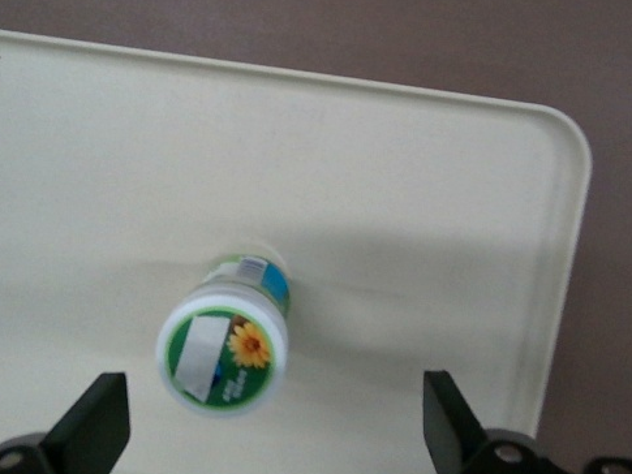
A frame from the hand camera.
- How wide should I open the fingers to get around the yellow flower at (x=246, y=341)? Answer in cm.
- about 1.5 cm
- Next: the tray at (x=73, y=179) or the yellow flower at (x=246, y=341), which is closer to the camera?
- the yellow flower
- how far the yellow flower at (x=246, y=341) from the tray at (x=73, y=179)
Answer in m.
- about 0.151 m
